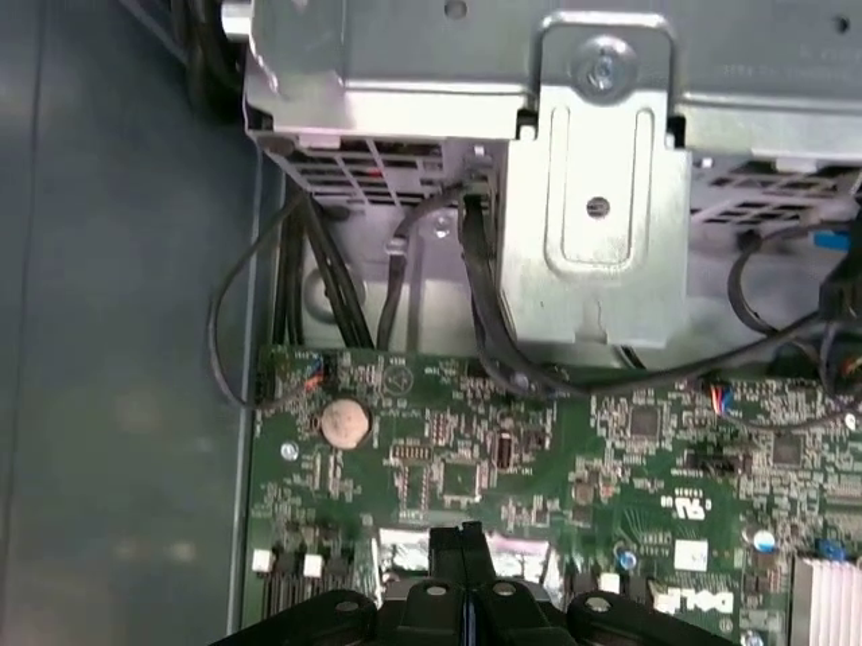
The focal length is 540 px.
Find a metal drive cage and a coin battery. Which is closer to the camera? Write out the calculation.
Metal drive cage: pixel (594, 176), depth ≈ 14.0 cm
Coin battery: pixel (344, 421), depth ≈ 21.9 cm
Depths: 14.0 < 21.9
Answer: metal drive cage
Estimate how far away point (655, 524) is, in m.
0.218
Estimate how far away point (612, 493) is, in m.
0.219
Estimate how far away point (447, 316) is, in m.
0.237
